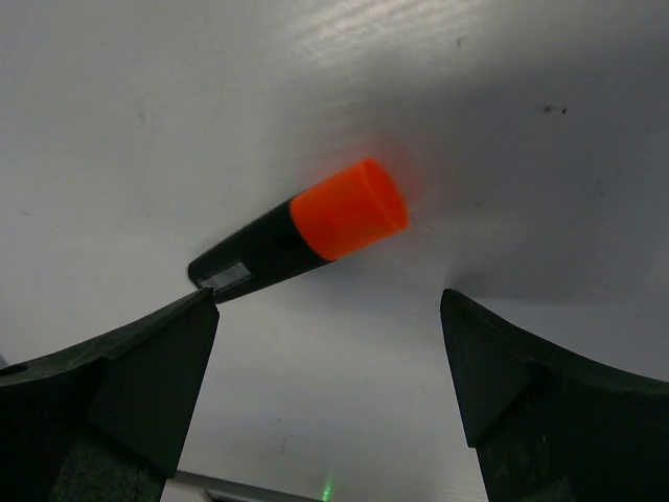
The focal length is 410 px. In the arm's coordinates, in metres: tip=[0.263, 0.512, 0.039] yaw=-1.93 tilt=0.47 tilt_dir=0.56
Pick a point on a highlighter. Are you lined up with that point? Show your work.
Highlighter: pixel (302, 235)
Where the gripper would land: (347, 271)
Offset right in the picture ≈ -0.010 m
Offset up in the picture ≈ 0.023 m
Picture right, in the arm's axes = (cos(yaw), sin(yaw)) = (cos(-1.93), sin(-1.93)) = (-0.352, -0.936)
Picture up, in the arm's axes = (-sin(yaw), cos(yaw)) = (0.936, -0.352)
Move = offset right × picture right + offset up × picture up = -0.010 × (-0.352, -0.936) + 0.023 × (0.936, -0.352) = (0.025, 0.001) m
New position = tip + move = (0.263, 0.512) + (0.025, 0.001) = (0.288, 0.513) m
Distance to move = √(0.025² + 0.001²) = 0.025 m
Lined up (within 0.02 m)? 0.025 ≥ 0.02, so no
